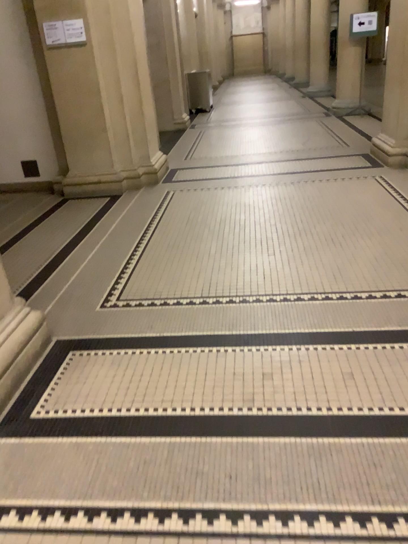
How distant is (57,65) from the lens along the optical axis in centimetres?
487

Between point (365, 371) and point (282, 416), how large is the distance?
474mm

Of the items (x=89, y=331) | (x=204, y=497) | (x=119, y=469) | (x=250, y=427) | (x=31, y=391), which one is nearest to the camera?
(x=204, y=497)

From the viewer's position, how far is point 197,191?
4988 mm

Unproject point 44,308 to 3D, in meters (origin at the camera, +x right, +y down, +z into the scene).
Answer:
(-1.00, 0.27, 2.83)

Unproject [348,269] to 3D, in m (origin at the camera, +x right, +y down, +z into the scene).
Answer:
(0.95, 0.03, 2.93)

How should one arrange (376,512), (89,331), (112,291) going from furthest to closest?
(112,291), (89,331), (376,512)

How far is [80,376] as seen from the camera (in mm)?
2166

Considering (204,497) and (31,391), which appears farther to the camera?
(31,391)

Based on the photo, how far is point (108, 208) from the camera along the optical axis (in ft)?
15.5

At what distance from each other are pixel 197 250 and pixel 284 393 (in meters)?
1.72

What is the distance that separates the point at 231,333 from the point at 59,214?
2953 mm

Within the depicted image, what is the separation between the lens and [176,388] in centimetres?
201

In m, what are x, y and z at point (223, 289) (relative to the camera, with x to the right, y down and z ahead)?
(0.13, 0.15, 2.86)

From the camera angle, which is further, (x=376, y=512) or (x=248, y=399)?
(x=248, y=399)

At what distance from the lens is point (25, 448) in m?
1.77

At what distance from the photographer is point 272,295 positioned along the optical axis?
2.73m

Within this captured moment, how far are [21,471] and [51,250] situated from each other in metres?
2.35

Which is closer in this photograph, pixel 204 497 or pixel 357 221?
pixel 204 497

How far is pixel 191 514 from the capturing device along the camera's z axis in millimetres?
1446

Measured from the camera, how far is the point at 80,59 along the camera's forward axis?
483cm

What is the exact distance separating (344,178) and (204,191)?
1545 mm

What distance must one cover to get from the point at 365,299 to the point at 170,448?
145 cm
